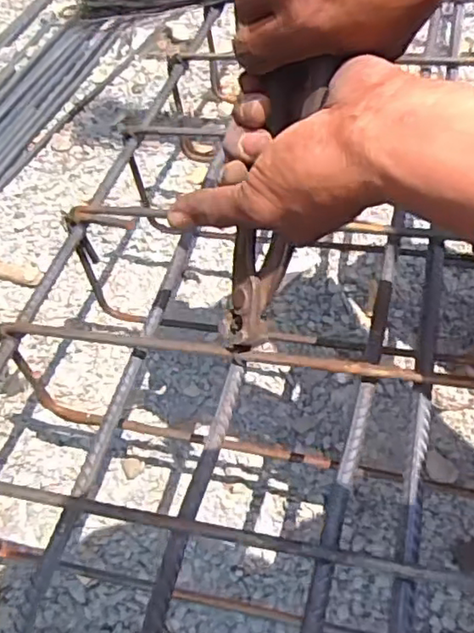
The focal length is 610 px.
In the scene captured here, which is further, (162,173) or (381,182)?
(162,173)

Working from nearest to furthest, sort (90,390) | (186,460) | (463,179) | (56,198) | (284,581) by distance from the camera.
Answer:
(463,179) → (284,581) → (186,460) → (90,390) → (56,198)

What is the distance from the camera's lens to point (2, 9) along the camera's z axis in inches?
43.23

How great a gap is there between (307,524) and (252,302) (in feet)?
0.72

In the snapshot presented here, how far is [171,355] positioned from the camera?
585 mm

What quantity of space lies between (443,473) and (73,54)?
0.83 m

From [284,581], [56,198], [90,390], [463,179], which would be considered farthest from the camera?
[56,198]

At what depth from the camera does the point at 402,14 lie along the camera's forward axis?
0.28 metres

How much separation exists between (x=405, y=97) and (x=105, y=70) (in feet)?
2.54

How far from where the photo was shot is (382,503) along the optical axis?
0.49 metres

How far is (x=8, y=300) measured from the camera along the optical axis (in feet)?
2.12

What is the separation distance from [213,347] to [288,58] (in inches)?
6.38

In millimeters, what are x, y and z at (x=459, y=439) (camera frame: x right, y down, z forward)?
(192, 107, 529)

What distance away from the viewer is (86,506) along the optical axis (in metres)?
0.30

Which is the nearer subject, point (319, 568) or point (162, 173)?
point (319, 568)

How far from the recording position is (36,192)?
76.8cm

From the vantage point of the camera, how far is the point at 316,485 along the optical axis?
502 millimetres

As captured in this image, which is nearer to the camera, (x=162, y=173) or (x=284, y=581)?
(x=284, y=581)

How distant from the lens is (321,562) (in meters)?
0.28

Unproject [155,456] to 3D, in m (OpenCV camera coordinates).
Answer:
(-0.070, 0.120, 0.516)

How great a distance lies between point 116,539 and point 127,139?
1.099 ft

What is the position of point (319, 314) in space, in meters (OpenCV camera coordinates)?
(0.082, -0.002, 0.613)
